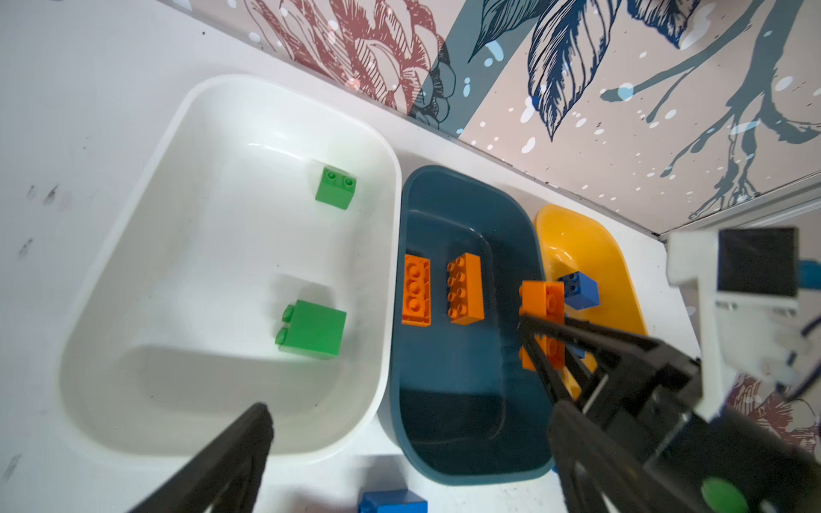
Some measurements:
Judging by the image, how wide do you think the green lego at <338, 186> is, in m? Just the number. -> 0.031
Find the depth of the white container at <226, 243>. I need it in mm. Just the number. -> 233
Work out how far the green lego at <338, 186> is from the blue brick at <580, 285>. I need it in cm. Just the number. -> 32.1
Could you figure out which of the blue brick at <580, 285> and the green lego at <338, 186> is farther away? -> blue brick
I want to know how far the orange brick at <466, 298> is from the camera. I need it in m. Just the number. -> 0.285
